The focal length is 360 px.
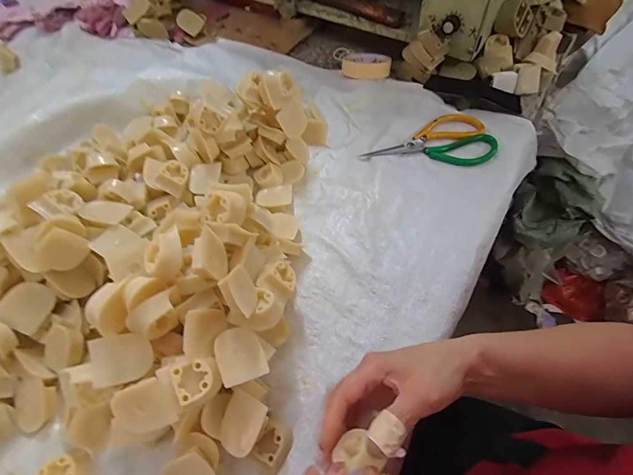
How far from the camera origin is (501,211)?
1.560 ft

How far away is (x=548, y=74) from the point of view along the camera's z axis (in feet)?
1.974

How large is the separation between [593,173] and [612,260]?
32.1 cm

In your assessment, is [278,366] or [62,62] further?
[62,62]

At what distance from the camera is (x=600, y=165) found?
2.846ft

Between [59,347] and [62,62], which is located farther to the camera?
[62,62]

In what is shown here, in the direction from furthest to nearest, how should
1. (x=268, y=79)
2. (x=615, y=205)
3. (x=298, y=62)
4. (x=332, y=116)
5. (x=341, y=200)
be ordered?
(x=615, y=205) > (x=298, y=62) > (x=332, y=116) > (x=341, y=200) > (x=268, y=79)

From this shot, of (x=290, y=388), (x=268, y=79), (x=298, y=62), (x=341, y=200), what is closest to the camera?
(x=290, y=388)

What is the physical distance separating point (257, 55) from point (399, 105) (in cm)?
30.1

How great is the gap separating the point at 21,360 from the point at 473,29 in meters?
0.719

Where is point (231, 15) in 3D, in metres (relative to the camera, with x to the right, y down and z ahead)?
(-0.185, -0.485, 0.786)

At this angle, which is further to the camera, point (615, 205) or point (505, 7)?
point (615, 205)

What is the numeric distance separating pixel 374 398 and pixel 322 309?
0.120 metres

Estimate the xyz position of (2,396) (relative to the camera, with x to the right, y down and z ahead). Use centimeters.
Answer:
(-29.8, 15.1, 34.4)

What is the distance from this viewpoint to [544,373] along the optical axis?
0.964 ft

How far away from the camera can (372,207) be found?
470mm

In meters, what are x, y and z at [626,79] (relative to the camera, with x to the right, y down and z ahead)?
(0.779, -0.397, 0.891)

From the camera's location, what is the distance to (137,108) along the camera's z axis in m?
0.584

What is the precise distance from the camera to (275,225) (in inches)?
18.12

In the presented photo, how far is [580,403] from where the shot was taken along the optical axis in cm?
30.5

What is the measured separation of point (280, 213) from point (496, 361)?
291mm

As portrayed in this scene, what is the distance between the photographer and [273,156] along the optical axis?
1.681ft
